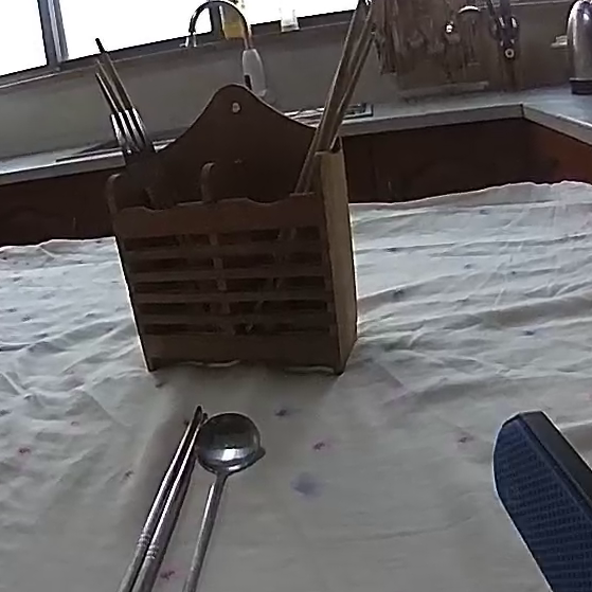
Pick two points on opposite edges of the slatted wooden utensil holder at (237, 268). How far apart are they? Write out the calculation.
Physical size ≈ 19.0 cm
Edges: (218, 91), (242, 361)
Apparent size = √((242 − 218)² + (361 − 91)²) = 271 px
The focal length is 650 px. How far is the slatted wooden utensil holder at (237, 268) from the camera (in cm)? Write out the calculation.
Depth = focal length × physical size ÷ apparent size = 650 × 19.0 ÷ 271 = 45.6 cm
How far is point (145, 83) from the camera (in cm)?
214.0
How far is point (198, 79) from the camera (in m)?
2.09
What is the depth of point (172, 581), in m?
0.24
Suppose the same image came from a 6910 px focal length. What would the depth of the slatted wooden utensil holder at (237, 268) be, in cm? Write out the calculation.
Depth = focal length × physical size ÷ apparent size = 6910 × 19.0 ÷ 271 = 484.5 cm
